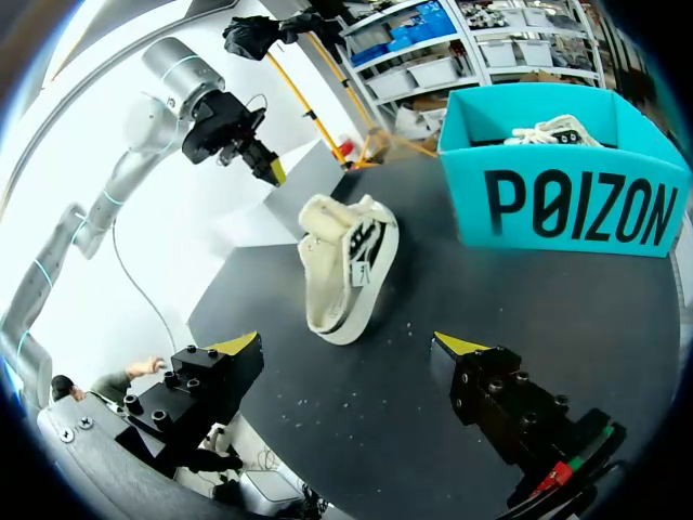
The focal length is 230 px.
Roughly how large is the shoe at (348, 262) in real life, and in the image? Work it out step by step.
True size ~ 19.3 cm
Edges: (348, 206), (348, 342)
Size in the image = 342 - 206 = 136 px
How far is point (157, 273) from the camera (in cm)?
111.6
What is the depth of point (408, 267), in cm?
34.2
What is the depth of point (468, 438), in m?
0.155
